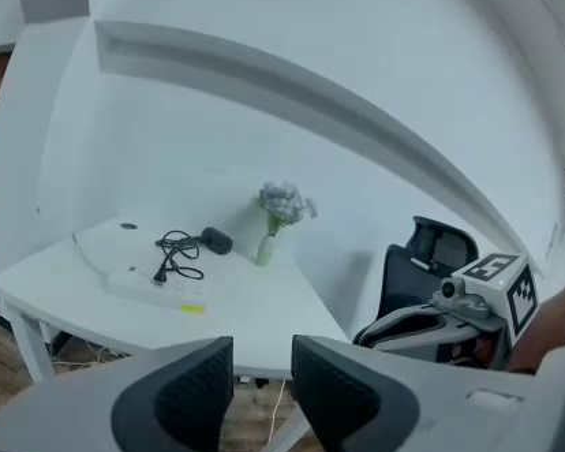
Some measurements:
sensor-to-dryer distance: 0.746 metres
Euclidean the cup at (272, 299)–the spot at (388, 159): no cup visible
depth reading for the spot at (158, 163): 0.737 metres
